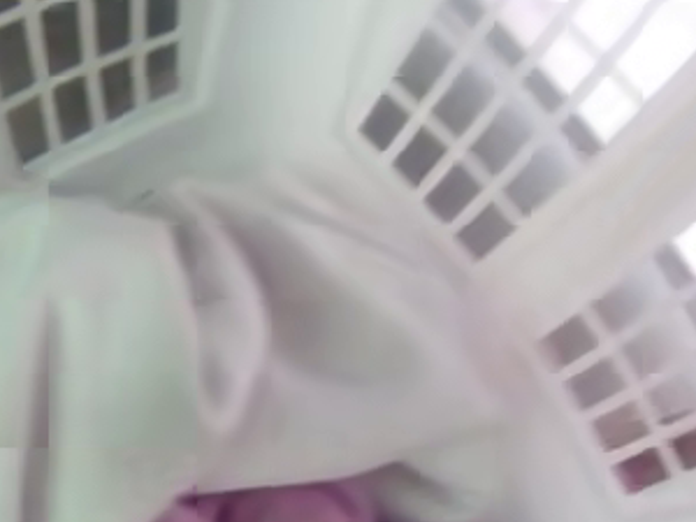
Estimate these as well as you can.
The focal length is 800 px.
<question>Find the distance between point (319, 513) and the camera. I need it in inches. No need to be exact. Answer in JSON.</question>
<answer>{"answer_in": 8}</answer>
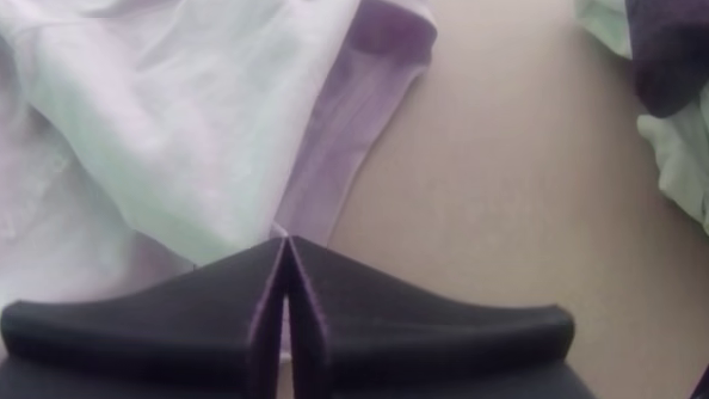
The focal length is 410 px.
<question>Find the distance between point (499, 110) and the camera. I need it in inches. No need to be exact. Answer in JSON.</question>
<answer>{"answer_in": 8}</answer>
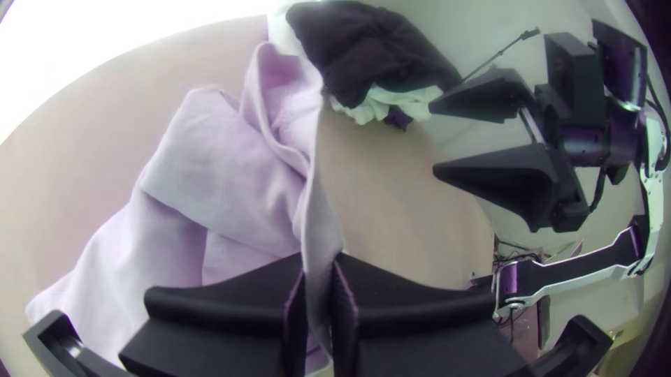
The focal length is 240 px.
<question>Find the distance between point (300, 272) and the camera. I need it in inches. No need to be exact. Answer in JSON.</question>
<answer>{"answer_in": 3}</answer>
